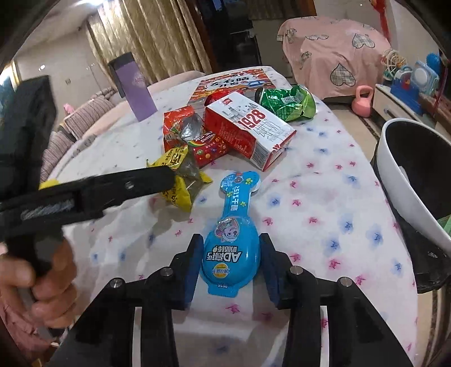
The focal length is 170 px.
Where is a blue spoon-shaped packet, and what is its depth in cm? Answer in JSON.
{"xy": [230, 260], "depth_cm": 10.4}
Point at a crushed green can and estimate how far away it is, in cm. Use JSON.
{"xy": [293, 103], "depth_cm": 19.5}
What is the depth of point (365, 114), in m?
0.915
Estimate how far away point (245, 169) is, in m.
0.175
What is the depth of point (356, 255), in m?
0.092
